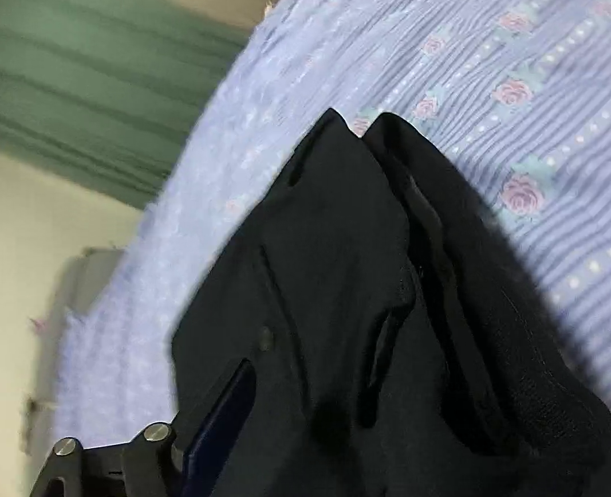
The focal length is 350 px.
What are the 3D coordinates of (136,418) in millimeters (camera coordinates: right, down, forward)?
(-336, 309, 560)

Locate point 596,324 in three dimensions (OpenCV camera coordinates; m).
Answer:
(0.089, 0.024, 0.081)

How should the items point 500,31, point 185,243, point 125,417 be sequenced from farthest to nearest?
point 125,417, point 185,243, point 500,31

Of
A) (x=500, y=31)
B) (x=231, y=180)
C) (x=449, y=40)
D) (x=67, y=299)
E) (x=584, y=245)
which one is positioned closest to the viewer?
(x=584, y=245)

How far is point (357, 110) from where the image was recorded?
0.807 ft

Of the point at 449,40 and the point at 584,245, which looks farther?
the point at 449,40

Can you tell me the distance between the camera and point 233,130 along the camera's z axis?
0.535m

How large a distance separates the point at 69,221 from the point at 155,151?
0.809 metres

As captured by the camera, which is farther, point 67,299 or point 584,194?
point 67,299

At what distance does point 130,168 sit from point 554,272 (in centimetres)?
248.9

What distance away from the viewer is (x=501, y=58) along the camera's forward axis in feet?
0.492

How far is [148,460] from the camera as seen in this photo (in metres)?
0.058

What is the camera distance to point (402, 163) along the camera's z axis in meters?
0.173

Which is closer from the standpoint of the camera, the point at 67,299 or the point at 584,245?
the point at 584,245

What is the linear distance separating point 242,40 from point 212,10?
0.261 meters

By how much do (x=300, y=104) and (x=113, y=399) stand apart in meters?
0.907

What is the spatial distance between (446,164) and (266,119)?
12.28 inches

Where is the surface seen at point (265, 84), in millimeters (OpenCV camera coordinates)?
(-68, -248, 498)

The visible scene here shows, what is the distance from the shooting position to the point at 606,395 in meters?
0.070

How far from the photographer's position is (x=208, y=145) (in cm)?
66.3

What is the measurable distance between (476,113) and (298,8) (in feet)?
2.144

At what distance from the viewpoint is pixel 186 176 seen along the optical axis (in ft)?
2.406

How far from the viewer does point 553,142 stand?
4.45 inches
